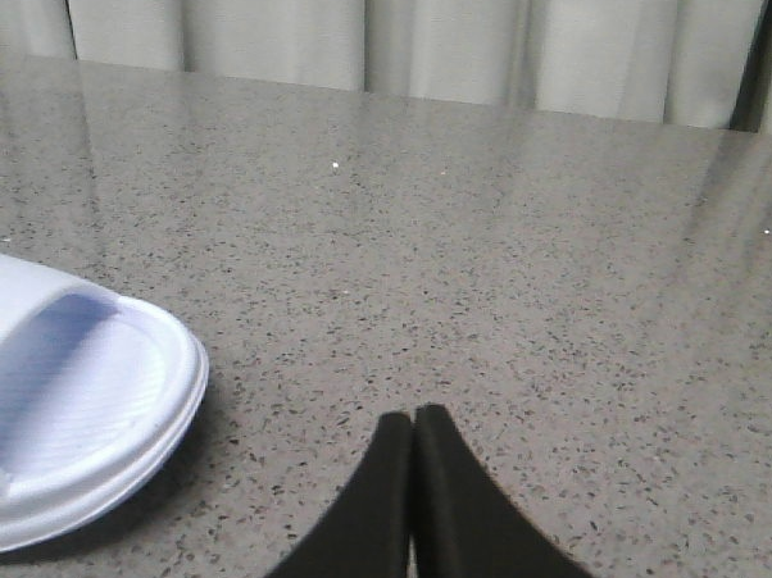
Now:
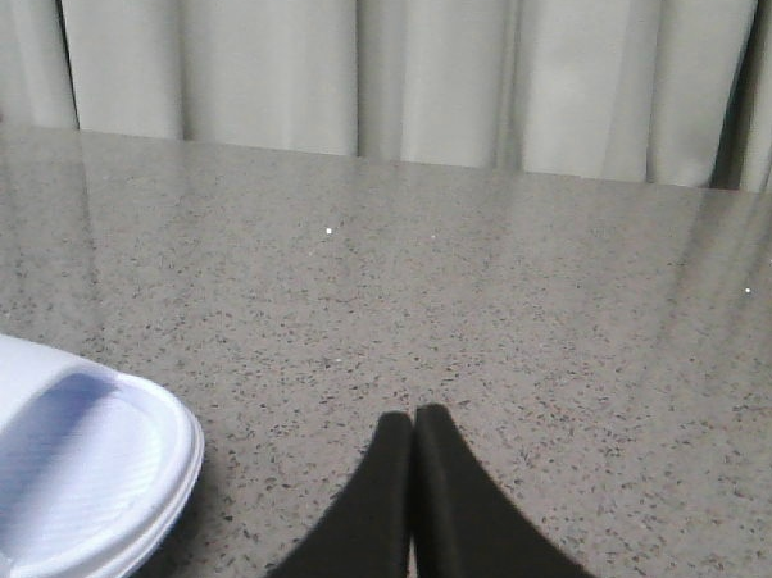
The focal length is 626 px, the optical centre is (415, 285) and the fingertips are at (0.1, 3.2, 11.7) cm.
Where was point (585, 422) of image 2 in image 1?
[598, 357]
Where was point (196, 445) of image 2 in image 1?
[200, 370]
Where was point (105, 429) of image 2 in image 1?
[107, 351]
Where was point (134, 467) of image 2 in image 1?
[136, 388]
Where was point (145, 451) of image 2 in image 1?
[147, 373]
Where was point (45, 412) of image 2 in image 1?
[45, 332]
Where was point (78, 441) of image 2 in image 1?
[80, 362]
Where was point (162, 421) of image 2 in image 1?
[165, 345]
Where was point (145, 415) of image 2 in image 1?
[148, 339]
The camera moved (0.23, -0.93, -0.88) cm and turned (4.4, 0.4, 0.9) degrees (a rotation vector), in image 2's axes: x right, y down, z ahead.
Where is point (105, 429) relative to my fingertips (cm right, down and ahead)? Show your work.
Same point in image 1: (107, 351)
Lens distortion: small
With the camera's turn undone = (107, 351) rotated by (-4.4, -0.4, -0.9) degrees = (99, 405)
Parallax in y = 405 - 429 = -24 px
Pixels from centre = 405 - 285 = 120 px
Depth = (focal length * move down - pixels from centre * move ahead) / parallax = (626 * (-0.93) - 120 * (-0.88)) / (-24) = (-582.18 - (-105.6)) / (-24) = -476.58 / (-24) = 19.9 cm
Right of the camera = (x - centre x) * depth / focal length = (105 - 415) * 19.9 / 626 = -9.9 cm
Down from the camera = (y - centre y) * depth / focal length = (429 - 285) * 19.9 / 626 = 4.6 cm
Offset = (right, down, depth) - fingertips = (-9.9, 4.6, 19.9) - (0.1, 3.2, 11.7) = (-10.0, 1.4, 8.2) cm
Between the fingers? no
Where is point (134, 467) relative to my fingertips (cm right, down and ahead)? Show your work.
Same point in image 1: (136, 388)
Lens distortion: small
With the camera's turn undone = (136, 388) rotated by (-4.4, -0.4, -0.9) degrees = (128, 443)
Parallax in y = 443 - 467 = -24 px
Pixels from centre = 443 - 285 = 158 px
Depth = (focal length * move down - pixels from centre * move ahead) / parallax = (626 * (-0.93) - 158 * (-0.88)) / (-24) = (-582.18 - (-139.04)) / (-24) = -443.14 / (-24) = 18.5 cm
Right of the camera = (x - centre x) * depth / focal length = (134 - 415) * 18.5 / 626 = -8.3 cm
Down from the camera = (y - centre y) * depth / focal length = (467 - 285) * 18.5 / 626 = 5.4 cm
Offset = (right, down, depth) - fingertips = (-8.3, 5.4, 18.5) - (0.1, 3.2, 11.7) = (-8.4, 2.2, 6.8) cm
Between the fingers? no
